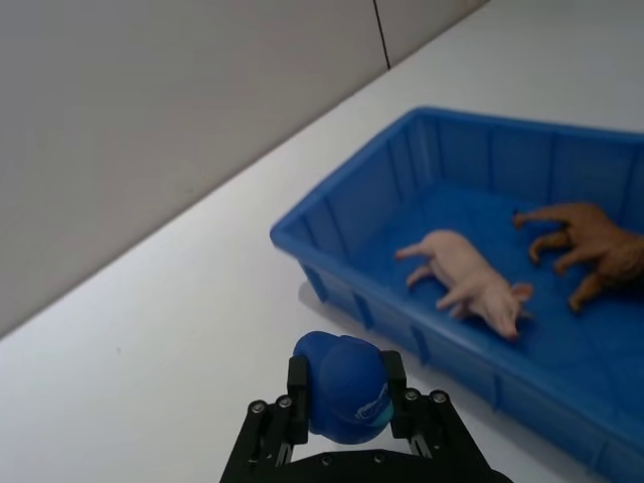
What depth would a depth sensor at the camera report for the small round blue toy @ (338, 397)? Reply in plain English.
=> 15.2 cm or so.
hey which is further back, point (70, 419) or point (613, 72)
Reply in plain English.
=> point (613, 72)
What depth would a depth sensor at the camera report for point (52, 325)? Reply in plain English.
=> Its depth is about 36.9 cm.
